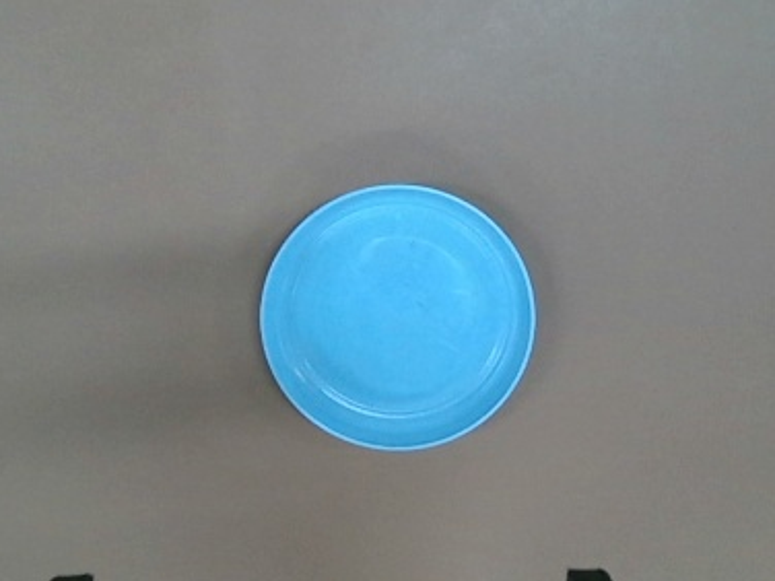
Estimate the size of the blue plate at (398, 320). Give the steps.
Real span ≈ 19.7 cm
Opposite edges: (260, 318), (534, 318)
Apparent span = 534 - 260 = 274 px
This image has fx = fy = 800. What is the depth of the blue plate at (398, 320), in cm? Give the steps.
Depth = focal length · real span / apparent span = 800 · 19.7 / 274 = 57.5 cm
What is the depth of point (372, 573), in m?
0.65
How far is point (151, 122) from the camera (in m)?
0.57
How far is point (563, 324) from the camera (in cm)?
59.6
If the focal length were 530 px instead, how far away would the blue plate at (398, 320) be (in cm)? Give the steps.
Depth = focal length · real span / apparent span = 530 · 19.7 / 274 = 38.1 cm
